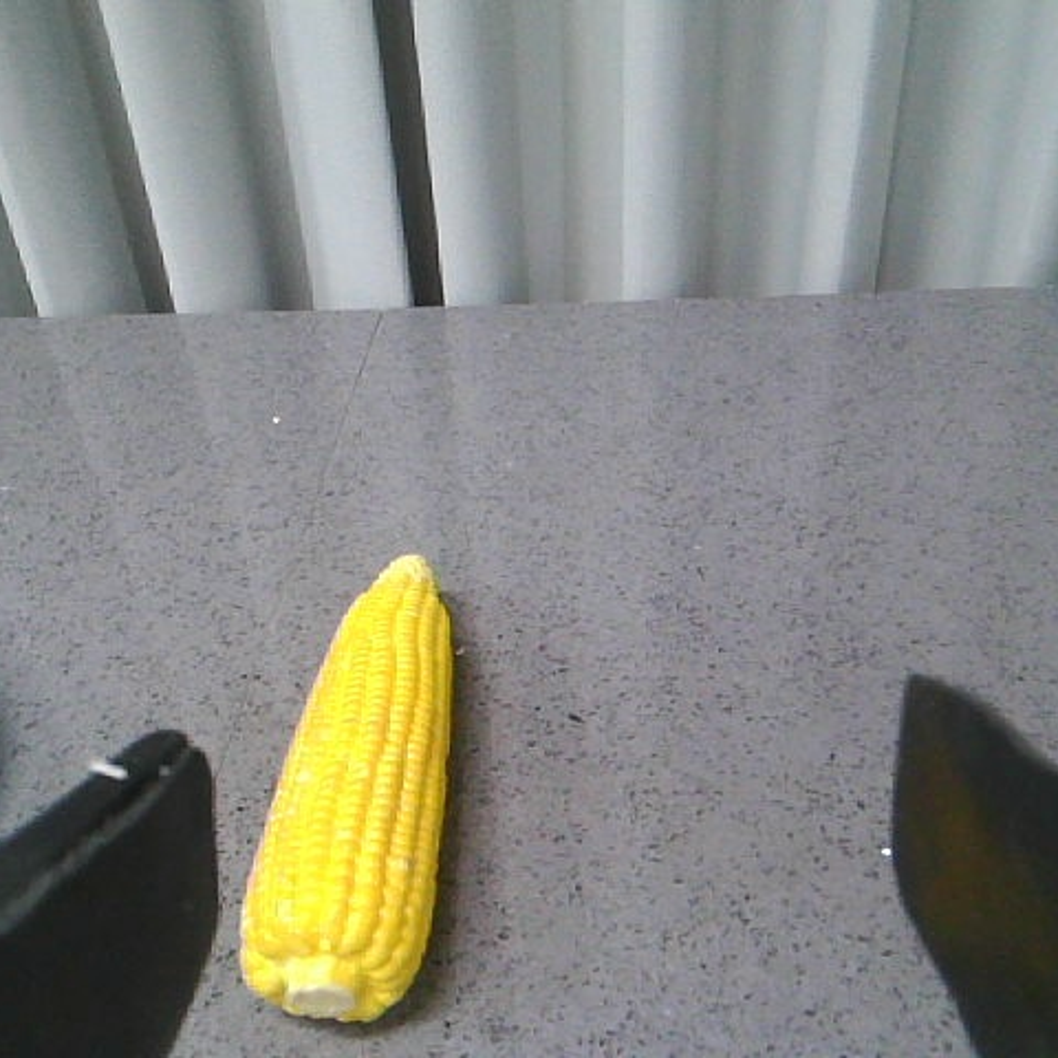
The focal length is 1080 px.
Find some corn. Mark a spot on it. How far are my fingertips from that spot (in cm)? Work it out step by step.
Where the fingertips would meet: at (567, 801), depth ≈ 11.7 cm
Corn: at (338, 904), depth ≈ 28.0 cm
Ahead = object depth - fingertip depth = 28.0 - 11.7 = 16.3 cm
Right of the fingertips ≈ -5.5 cm
Down from the fingertips ≈ 7.1 cm
Total distance = √(ahead² + right² + down²) = √(16.3² + (-5.5)² + 7.1²) = 18.6 cm
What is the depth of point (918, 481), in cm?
50.1
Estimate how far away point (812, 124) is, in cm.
63.1
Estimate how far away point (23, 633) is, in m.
0.44
